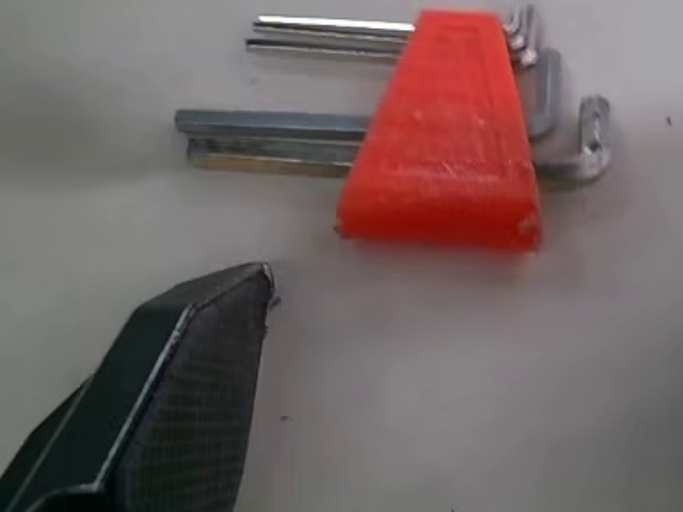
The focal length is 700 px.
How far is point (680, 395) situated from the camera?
0.300ft

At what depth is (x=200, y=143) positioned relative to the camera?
0.381 ft

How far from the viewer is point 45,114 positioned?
12.1 centimetres

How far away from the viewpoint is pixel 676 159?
0.108 meters

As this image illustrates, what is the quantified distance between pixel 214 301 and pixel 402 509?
0.035 metres

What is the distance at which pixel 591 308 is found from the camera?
0.099 meters

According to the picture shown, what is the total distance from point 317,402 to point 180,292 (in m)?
0.024

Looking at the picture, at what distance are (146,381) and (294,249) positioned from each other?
1.69 inches

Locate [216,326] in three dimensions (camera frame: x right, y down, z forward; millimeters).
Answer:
(-14, 8, 80)

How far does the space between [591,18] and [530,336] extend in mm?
63

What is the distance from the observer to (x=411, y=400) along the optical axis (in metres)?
0.095

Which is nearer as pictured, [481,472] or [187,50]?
[481,472]

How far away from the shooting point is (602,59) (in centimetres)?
11.8

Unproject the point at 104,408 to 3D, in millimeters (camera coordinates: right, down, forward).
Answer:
(-21, 14, 66)

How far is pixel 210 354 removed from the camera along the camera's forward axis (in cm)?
7.8

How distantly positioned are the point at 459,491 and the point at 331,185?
5.0 cm

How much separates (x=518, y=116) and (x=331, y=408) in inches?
1.94

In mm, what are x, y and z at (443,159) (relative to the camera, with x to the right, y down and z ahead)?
(14, -14, 97)

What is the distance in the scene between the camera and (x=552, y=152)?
110 mm
